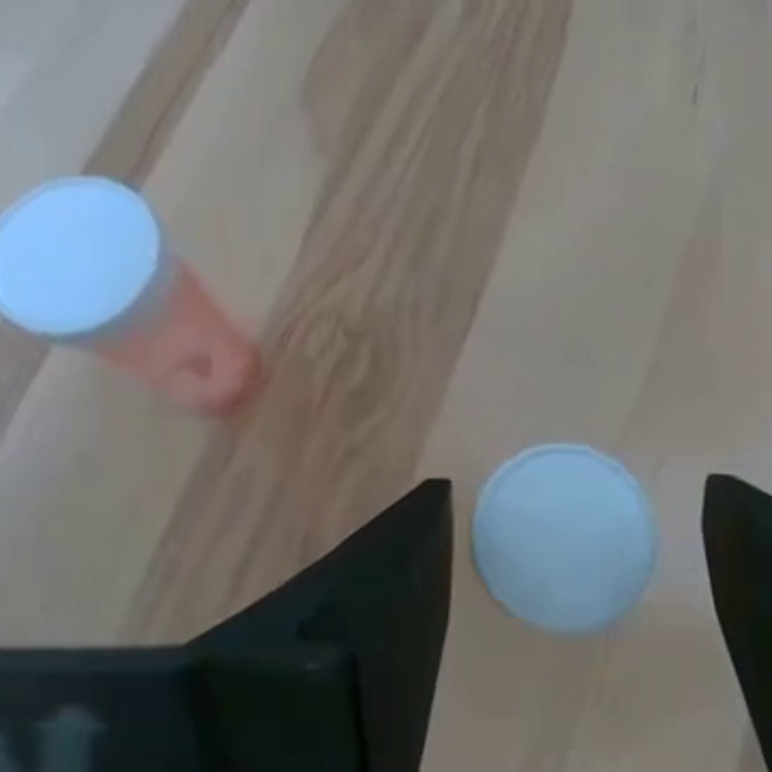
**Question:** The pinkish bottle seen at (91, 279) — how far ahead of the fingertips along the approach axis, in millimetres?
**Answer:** 5 mm

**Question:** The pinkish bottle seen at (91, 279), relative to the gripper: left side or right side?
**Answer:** left

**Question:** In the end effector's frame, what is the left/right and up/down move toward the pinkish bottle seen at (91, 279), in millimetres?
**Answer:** 70 mm to the left and 35 mm up

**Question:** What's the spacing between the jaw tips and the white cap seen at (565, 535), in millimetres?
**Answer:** 13 mm

